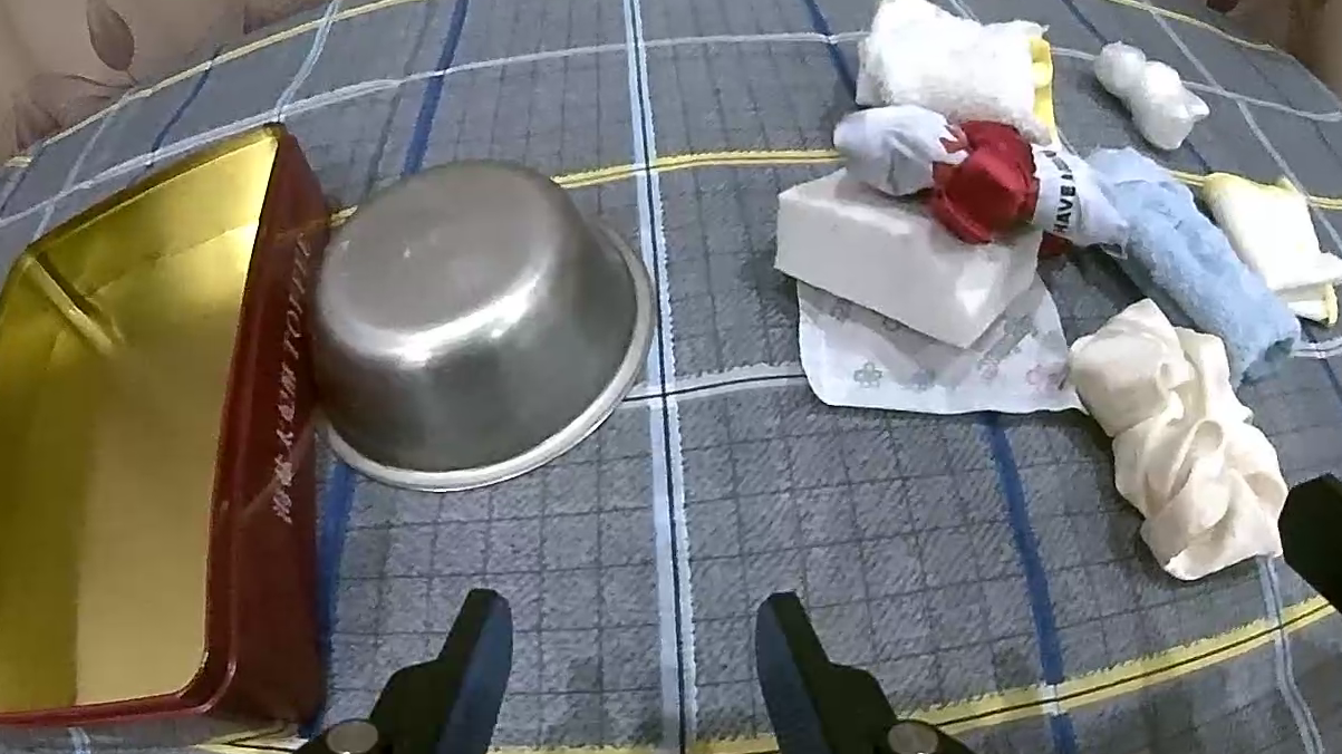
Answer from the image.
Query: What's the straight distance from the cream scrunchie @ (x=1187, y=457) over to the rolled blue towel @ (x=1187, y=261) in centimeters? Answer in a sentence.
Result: The straight-line distance between the cream scrunchie and the rolled blue towel is 9.3 cm.
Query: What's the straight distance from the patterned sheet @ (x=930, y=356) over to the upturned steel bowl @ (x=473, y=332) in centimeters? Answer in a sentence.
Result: The straight-line distance between the patterned sheet and the upturned steel bowl is 13.8 cm.
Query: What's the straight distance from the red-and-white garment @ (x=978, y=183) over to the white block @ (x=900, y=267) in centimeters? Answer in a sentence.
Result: The straight-line distance between the red-and-white garment and the white block is 3.7 cm.
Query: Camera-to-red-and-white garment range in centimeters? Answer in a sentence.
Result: Seen from the camera, the red-and-white garment lies at a depth of 14.8 cm.
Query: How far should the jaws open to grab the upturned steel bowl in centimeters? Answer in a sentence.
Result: Width-wise, the upturned steel bowl comes in at 10.9 cm.
